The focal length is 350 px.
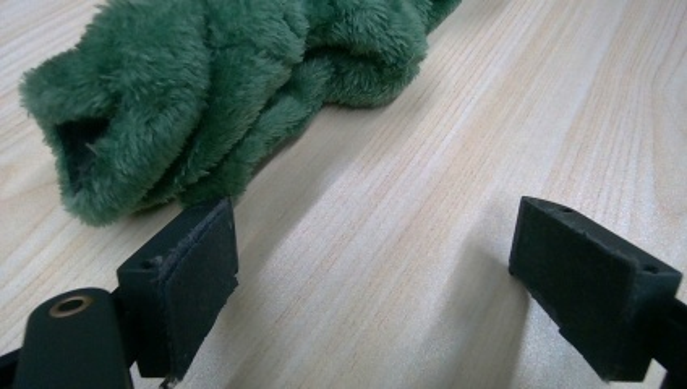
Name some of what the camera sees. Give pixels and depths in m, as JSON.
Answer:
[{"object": "cloth", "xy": [187, 89], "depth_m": 0.078}]

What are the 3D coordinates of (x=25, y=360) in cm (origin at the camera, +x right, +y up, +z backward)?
(-4.2, -2.2, -4.7)

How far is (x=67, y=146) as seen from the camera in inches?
3.11

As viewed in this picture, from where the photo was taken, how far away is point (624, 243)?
6.5cm

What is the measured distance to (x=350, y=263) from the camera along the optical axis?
0.104 m

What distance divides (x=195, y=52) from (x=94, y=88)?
0.88 inches

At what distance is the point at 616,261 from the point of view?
61 millimetres

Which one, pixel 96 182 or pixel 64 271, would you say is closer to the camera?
pixel 96 182

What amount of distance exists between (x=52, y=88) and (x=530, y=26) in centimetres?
17.3

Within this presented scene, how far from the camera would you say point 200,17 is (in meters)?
0.081

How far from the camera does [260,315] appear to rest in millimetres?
97

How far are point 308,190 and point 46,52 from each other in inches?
5.15

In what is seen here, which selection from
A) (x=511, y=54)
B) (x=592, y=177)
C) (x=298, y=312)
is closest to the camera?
(x=298, y=312)

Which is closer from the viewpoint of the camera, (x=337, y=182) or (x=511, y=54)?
(x=337, y=182)

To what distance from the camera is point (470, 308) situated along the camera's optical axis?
0.321 feet

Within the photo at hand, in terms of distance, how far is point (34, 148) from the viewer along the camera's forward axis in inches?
4.85

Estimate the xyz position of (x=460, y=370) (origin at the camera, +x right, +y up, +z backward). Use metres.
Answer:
(0.030, -0.045, -0.091)

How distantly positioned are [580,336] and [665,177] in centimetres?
8.5
